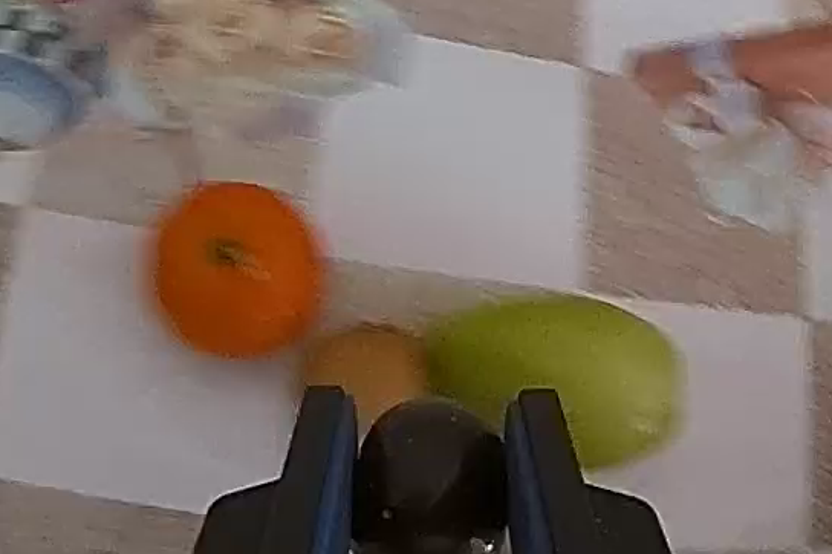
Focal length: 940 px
Operator: Looking at the picture, what's the actual width of the orange at (239, 268)? Report lengths in mm.
Robot: roughly 36 mm
Operator: Check which of the orange at (239, 268) and the small dark round fruit at (427, 490) is farther from the camera.
Robot: The more distant is the orange.
